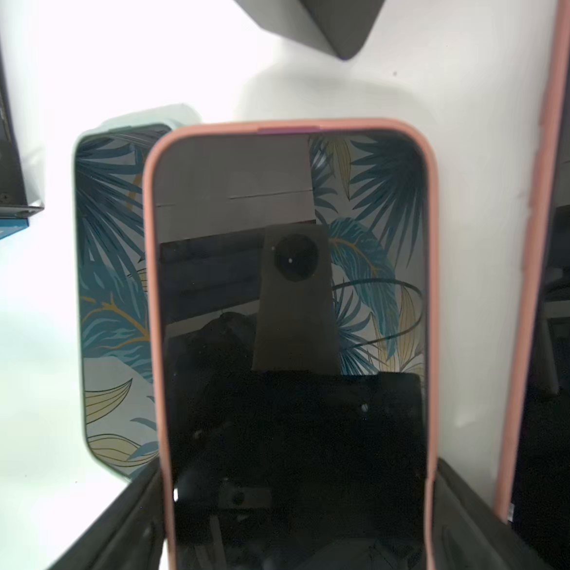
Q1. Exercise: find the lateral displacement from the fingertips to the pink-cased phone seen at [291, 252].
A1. Left by 0.2 cm.

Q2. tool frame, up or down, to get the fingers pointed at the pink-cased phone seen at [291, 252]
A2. Up.

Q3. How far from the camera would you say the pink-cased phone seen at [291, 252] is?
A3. Around 8.5 cm.

